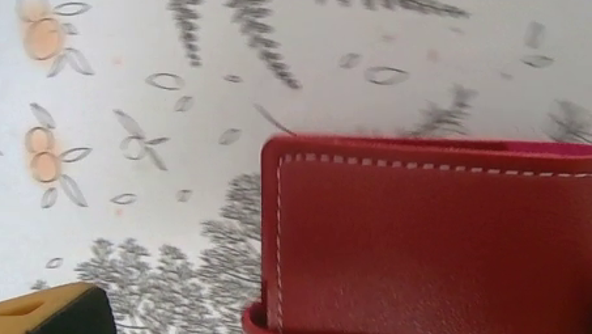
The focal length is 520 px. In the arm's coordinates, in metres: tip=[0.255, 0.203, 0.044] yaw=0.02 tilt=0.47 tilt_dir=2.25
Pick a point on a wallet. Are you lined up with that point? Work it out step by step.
Wallet: at (439, 271)
Where the gripper would land: (367, 295)
Offset right in the image ≈ 0.014 m
Offset up in the image ≈ 0.006 m
Image right, in the arm's axes = (cos(yaw), sin(yaw)) = (cos(0.02), sin(0.02)) = (1.000, 0.020)
Image up, in the arm's axes = (-sin(yaw), cos(yaw)) = (-0.020, 1.000)
Move = offset right × image right + offset up × image up = 0.014 × (1.000, 0.020) + 0.006 × (-0.020, 1.000) = (0.014, 0.006) m
Target = tip + move = (0.255, 0.203) + (0.014, 0.006) = (0.269, 0.209) m
Distance to move = √(0.014² + 0.006²) = 0.015 m
Lined up (within 0.02 m)? 0.015 < 0.02, so yes
